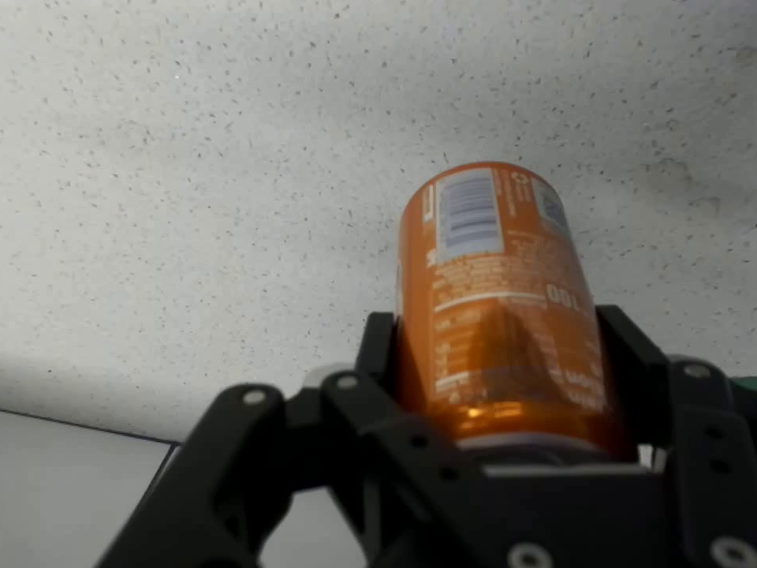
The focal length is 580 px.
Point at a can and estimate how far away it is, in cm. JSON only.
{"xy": [501, 369], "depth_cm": 12.4}
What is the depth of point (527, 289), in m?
0.138
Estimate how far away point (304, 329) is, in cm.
42.7
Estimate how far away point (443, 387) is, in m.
0.126
